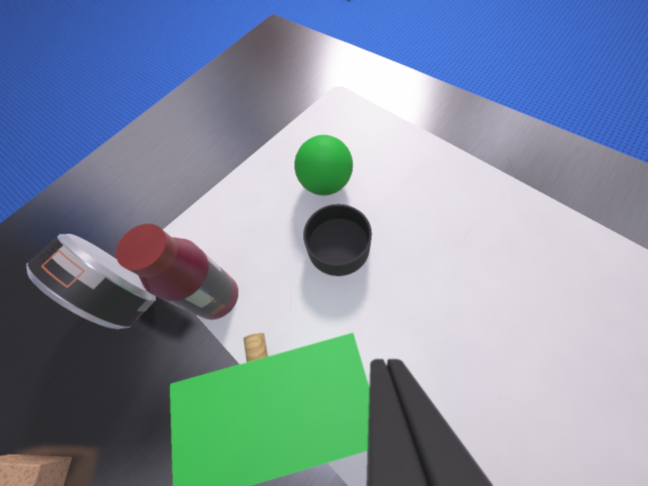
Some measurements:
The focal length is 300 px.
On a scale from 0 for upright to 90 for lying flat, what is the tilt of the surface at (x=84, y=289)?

50 degrees

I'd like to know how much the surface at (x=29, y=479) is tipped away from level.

1 degree

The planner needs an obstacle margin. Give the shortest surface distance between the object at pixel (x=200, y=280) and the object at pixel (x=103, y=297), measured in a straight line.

0.7 inches

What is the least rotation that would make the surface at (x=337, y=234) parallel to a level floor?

0 degrees

